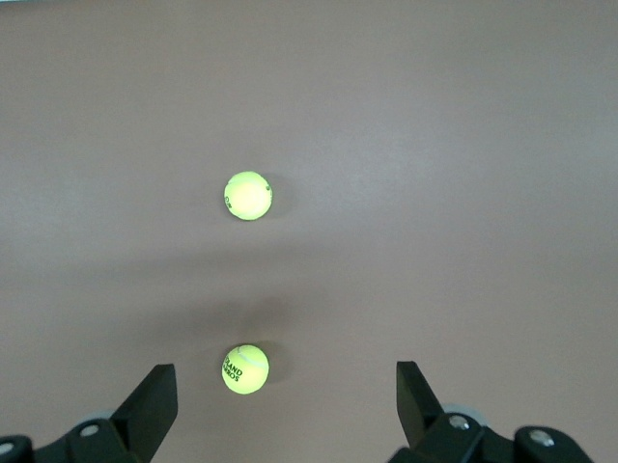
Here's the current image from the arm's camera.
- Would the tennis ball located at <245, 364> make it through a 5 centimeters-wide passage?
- No
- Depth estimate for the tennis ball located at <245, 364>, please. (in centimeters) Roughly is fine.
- 52 centimeters, roughly.
